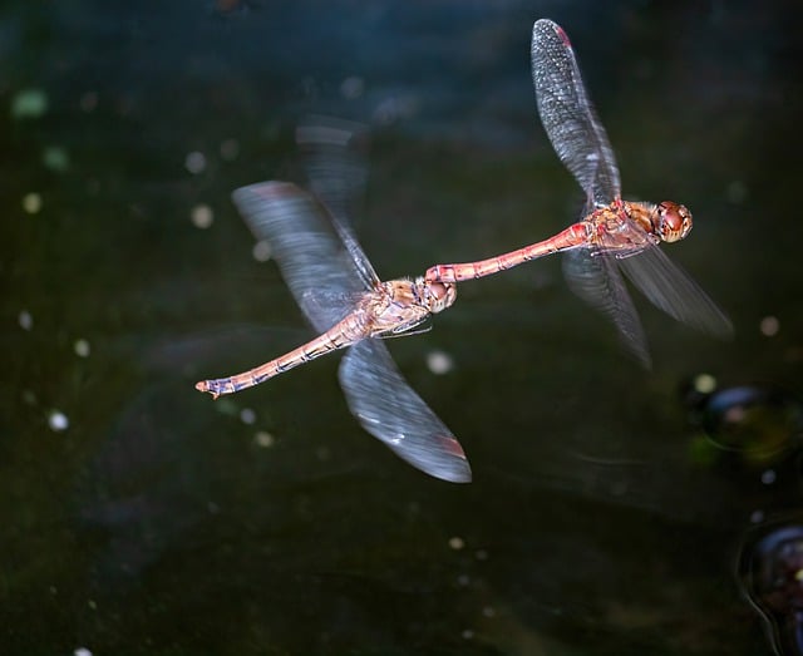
The scene depth at point column 591, row 143 is 20.5 cm.
Seen from the camera, the mating dragonfly pair lies at a depth of 20.5 cm.
The direct distance between the mating dragonfly pair near column 414, row 301 and point column 402, row 409 works out to 1.5 cm.
The scene depth at the insect in flight near column 349, row 301 is 21.1 cm.
From where the picture was taken, point column 402, row 409 is about 20.5 cm away.
In camera coordinates, point column 624, row 222 has a depth of 20.2 cm.
The camera sees point column 427, row 427 at a depth of 20.1 cm.
